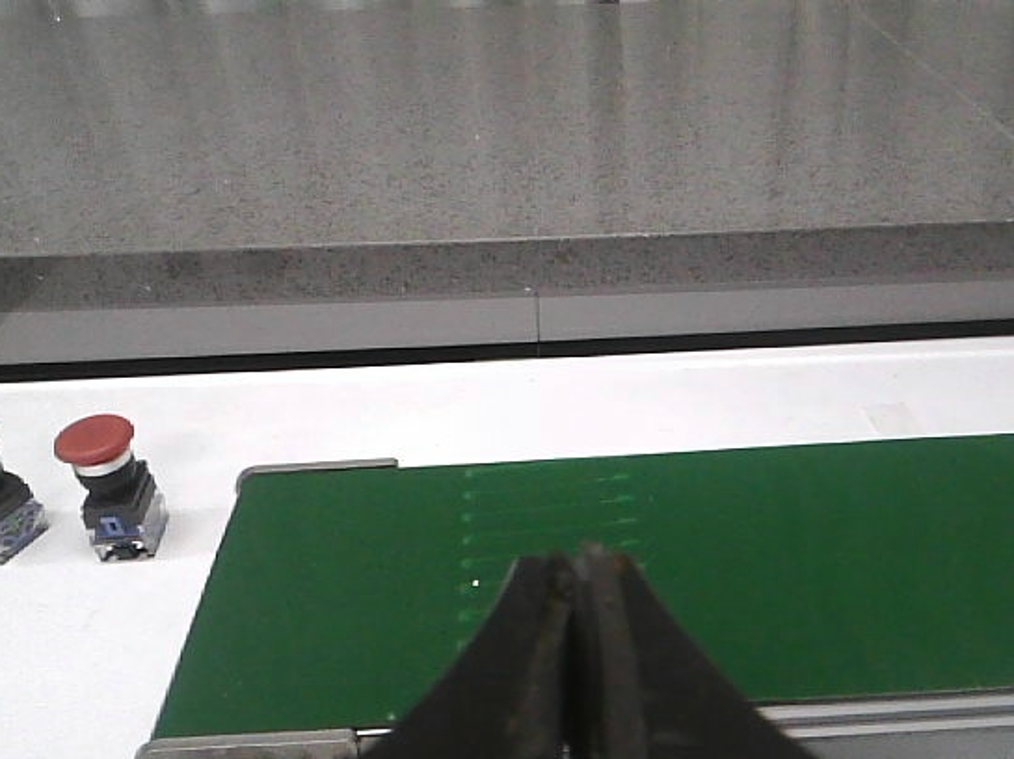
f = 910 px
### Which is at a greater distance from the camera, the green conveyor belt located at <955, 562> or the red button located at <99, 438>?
red button

